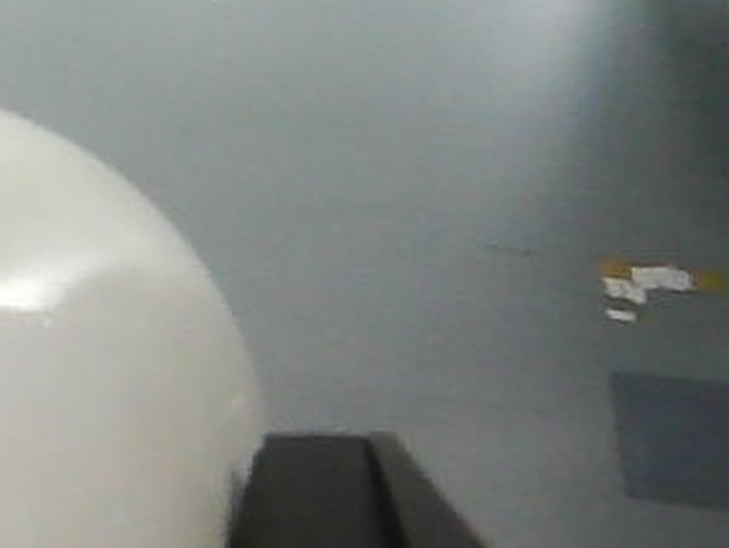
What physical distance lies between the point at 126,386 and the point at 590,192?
1.590 metres

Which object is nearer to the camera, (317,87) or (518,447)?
(518,447)

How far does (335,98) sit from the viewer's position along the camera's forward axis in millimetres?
1776

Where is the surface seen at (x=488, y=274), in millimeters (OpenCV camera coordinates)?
(145, -1, 1544)

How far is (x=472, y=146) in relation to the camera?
1.713 metres

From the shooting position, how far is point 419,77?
1819 millimetres

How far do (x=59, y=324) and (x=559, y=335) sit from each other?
4.616 ft

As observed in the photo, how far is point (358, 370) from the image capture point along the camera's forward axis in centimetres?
142.2

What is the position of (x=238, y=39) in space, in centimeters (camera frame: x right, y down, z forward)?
(-18.7, -35.2, 186.5)

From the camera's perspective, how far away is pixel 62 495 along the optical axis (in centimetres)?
8.7

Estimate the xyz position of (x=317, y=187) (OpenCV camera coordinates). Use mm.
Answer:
(-61, -112, 1639)

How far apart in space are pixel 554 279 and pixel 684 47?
538 millimetres

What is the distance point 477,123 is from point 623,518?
0.631 m

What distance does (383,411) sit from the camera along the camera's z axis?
1.385m

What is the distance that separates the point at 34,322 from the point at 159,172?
157.4cm

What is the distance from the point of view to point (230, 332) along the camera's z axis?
5.24 inches

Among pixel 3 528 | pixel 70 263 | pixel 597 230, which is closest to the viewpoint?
pixel 3 528

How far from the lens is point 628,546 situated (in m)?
1.290

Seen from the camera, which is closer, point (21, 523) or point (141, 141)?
point (21, 523)

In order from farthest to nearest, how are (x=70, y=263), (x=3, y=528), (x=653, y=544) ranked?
1. (x=653, y=544)
2. (x=70, y=263)
3. (x=3, y=528)

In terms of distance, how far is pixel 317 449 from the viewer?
0.117 meters

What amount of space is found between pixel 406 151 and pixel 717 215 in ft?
1.276

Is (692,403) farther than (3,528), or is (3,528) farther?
(692,403)
